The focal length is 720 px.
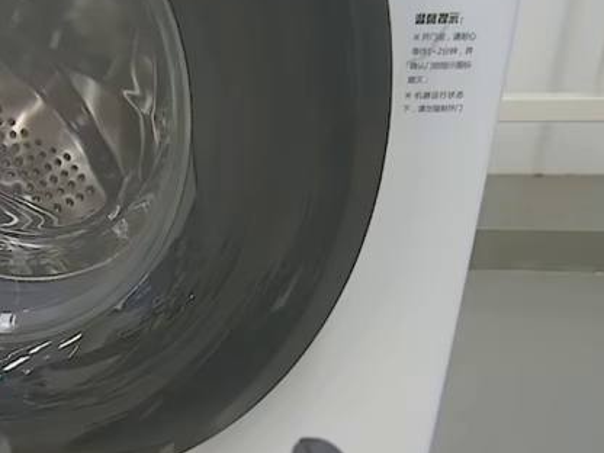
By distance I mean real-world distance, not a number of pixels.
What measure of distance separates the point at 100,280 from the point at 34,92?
12.3 cm

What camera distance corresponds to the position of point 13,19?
0.408 m

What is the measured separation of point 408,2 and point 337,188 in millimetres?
90

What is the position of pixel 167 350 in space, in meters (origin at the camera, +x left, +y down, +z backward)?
(0.075, 0.070, -0.405)

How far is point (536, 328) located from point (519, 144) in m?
0.396

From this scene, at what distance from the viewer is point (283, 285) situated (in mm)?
378

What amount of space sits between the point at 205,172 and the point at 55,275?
15.0 cm

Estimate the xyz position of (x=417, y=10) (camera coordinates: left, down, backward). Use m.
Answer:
(-0.049, -0.097, -0.369)

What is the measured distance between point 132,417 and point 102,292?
0.082 m

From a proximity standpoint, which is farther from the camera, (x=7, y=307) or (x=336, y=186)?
(x=7, y=307)

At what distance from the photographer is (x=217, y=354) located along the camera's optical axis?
0.398 m

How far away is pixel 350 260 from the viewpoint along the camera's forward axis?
369 millimetres

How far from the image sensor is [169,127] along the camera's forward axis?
0.405 meters

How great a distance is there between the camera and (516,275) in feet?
4.048

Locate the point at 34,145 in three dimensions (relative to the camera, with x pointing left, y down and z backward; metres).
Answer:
(0.169, -0.054, -0.447)

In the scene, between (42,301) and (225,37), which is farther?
(42,301)

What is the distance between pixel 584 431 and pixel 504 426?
0.277ft

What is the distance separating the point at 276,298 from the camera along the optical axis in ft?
1.253

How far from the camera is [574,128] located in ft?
4.466

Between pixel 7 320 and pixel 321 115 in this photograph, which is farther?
pixel 7 320

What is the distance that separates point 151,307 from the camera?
16.28 inches
